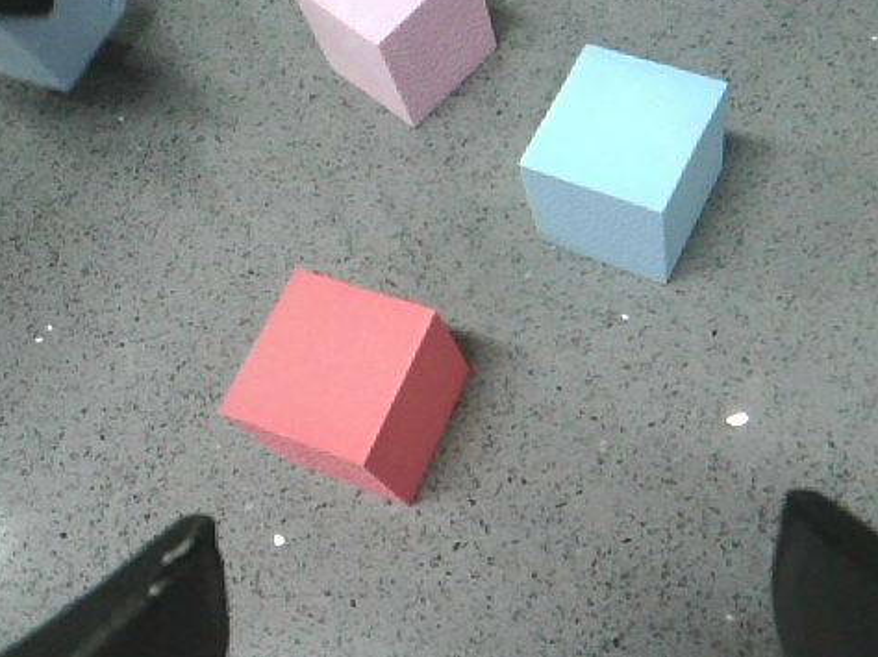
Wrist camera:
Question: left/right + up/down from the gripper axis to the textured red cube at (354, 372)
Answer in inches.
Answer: To line the gripper up with the textured red cube at (354, 372) in its own frame, it should move 2.1 in to the left and 2.3 in down.

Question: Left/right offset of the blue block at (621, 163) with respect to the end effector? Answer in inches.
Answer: The left-right offset of the blue block at (621, 163) with respect to the end effector is 1.7 in to the right.

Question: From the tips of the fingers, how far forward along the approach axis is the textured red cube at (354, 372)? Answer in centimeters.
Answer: The gripper's remaining advance to be level with the textured red cube at (354, 372) is 19.6 cm.

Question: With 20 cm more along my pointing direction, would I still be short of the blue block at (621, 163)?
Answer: yes

